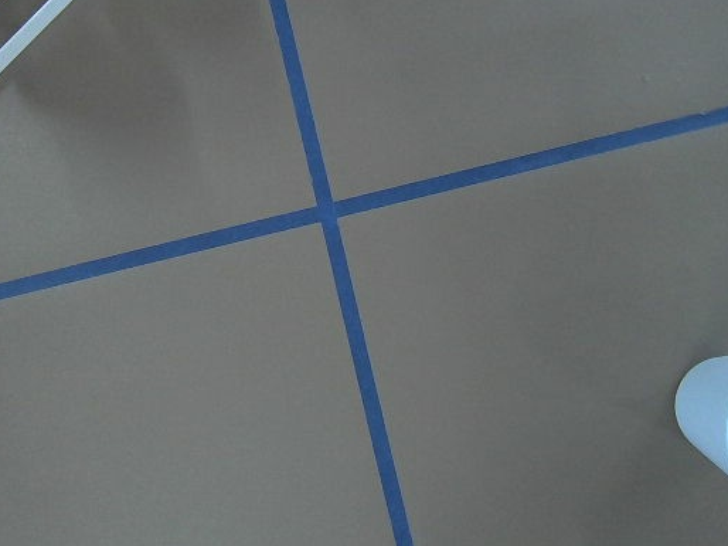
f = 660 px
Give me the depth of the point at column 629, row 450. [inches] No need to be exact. 15 inches
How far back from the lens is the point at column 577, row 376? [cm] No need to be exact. 39 centimeters
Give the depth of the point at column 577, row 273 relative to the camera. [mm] 392 millimeters
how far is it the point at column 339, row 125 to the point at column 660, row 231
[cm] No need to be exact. 20 centimeters
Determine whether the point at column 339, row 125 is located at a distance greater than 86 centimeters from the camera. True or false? false
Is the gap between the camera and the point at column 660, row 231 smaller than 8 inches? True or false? false
